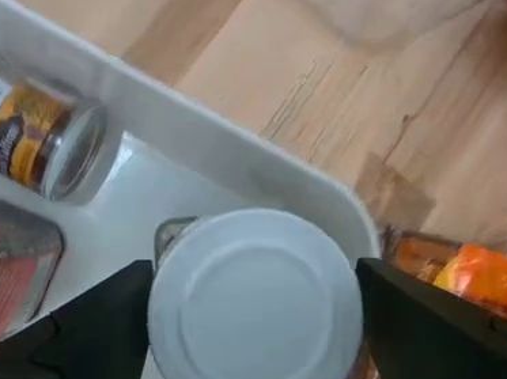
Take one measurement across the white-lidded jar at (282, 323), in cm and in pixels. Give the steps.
Real size ≈ 4.5 cm
Opposite edges: (151, 293), (360, 342)
Size in the image = sqrt((360 - 151)^2 + (342 - 293)^2) = 215 px
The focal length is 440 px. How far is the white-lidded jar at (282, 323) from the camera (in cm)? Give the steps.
Distance = focal length * real size / size in the image = 440 * 4.5 / 215 = 9.2 cm
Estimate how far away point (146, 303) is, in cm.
9.6
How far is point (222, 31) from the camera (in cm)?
20.6
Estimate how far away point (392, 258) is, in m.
0.206
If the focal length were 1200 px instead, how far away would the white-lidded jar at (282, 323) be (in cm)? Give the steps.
Distance = focal length * real size / size in the image = 1200 * 4.5 / 215 = 25.1 cm
